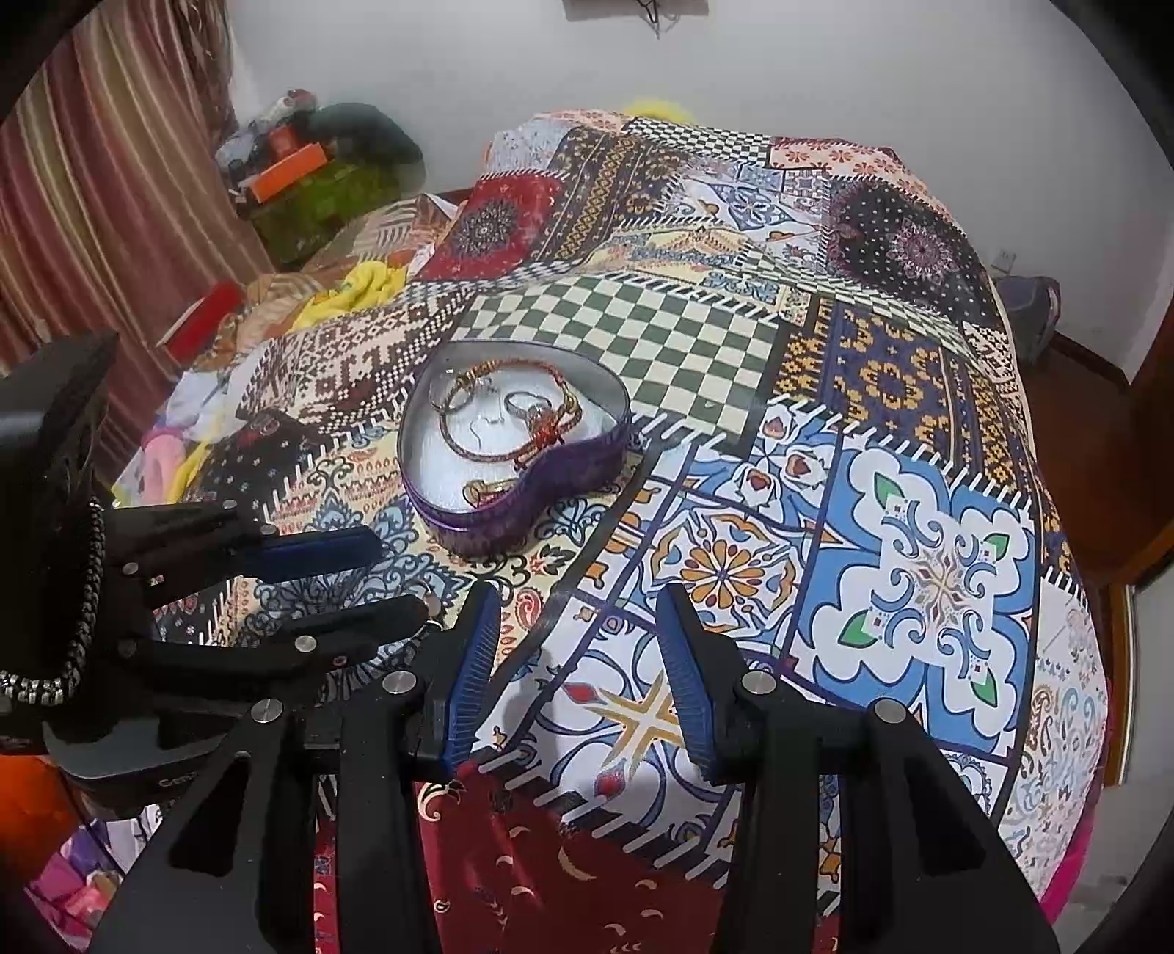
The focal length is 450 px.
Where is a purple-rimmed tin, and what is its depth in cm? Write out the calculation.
Pixel: (569, 468)
Edge pixels: (401, 426), (615, 476)
Apparent span = √((615 - 401)² + (476 - 426)²) = 220 px
Actual span ≈ 9.6 cm
Distance from the camera = focal length · actual span / apparent span = 450 · 9.6 / 220 = 19.6 cm
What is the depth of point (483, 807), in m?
0.114
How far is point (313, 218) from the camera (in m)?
1.185
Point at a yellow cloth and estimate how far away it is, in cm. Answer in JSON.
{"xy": [368, 282], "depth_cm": 58.7}
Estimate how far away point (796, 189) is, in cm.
49.7
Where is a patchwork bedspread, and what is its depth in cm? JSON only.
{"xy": [833, 472], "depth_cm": 18.6}
